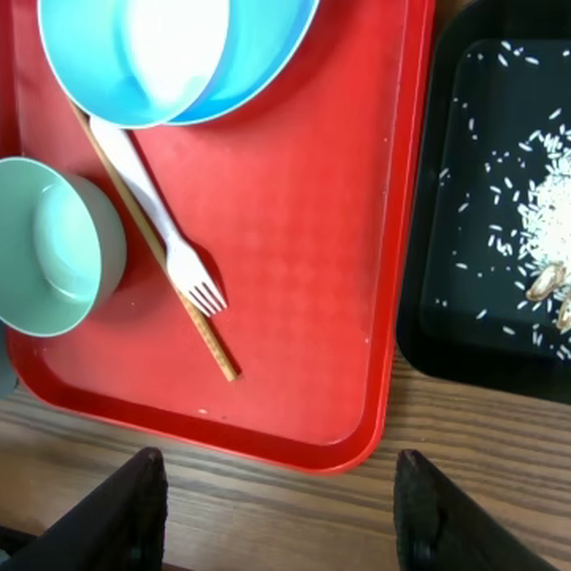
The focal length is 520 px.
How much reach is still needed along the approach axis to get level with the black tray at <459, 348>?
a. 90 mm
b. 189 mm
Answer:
b. 189 mm
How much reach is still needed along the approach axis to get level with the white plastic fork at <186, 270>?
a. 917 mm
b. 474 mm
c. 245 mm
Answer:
c. 245 mm
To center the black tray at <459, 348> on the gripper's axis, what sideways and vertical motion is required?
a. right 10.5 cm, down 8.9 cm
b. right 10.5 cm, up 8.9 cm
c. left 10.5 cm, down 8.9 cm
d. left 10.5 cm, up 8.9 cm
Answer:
a. right 10.5 cm, down 8.9 cm
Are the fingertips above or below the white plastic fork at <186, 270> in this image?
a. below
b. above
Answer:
a. below
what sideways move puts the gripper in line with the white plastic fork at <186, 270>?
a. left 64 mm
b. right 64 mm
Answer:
a. left 64 mm
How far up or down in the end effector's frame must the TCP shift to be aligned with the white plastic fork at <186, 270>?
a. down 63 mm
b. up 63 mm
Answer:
a. down 63 mm
